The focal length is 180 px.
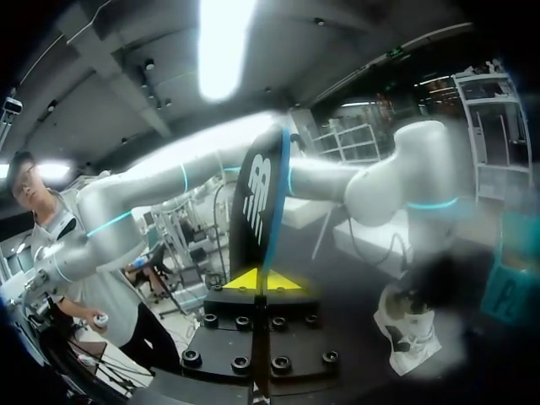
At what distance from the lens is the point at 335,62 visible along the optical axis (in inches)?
104.31

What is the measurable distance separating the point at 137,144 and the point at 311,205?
5197mm

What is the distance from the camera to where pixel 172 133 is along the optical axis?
13.744 ft

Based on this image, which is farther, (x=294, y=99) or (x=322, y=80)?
(x=294, y=99)

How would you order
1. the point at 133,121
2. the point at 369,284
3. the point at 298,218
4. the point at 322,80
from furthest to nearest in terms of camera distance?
the point at 322,80, the point at 133,121, the point at 298,218, the point at 369,284

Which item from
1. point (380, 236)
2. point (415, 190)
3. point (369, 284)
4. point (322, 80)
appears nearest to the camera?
point (415, 190)

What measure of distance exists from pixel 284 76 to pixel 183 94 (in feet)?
7.920

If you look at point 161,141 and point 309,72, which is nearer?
point 309,72

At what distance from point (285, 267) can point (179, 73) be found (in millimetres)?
3461

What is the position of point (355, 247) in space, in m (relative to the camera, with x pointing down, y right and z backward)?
(0.171, 0.363, -0.631)

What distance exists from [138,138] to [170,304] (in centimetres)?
453.2

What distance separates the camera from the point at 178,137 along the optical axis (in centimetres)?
424.6

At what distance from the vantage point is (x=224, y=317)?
0.226ft

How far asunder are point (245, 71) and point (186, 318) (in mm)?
4370

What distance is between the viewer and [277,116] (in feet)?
15.383

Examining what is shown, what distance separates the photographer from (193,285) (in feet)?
5.512

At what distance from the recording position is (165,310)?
71.70 inches

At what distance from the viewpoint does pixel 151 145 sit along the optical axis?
4.101m

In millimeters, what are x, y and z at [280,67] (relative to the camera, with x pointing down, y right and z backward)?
(-3022, 352, -3069)

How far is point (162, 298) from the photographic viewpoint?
6.946 ft

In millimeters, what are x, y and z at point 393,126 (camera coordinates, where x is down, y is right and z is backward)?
(-1623, 2659, -2689)

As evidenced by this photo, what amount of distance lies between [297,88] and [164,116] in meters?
3.624

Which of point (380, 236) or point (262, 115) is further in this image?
point (262, 115)
